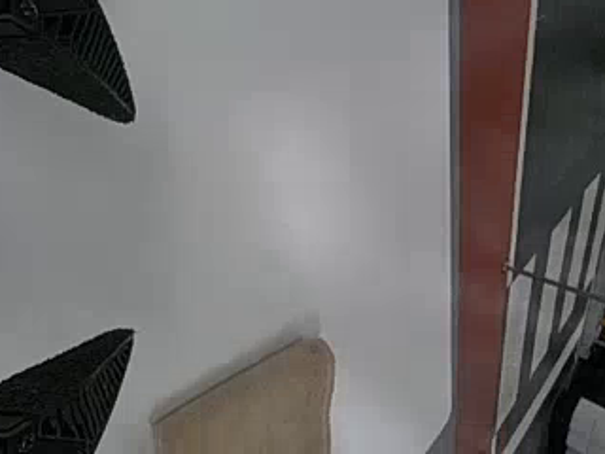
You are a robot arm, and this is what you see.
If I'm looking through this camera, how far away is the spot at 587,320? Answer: 651.7 cm
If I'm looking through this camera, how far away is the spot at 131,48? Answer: 23.9 cm
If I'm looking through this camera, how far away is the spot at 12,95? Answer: 20.5 cm
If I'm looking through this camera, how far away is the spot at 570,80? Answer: 320.4 cm
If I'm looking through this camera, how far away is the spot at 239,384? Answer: 37.0 cm
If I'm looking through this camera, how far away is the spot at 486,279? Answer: 309.3 cm
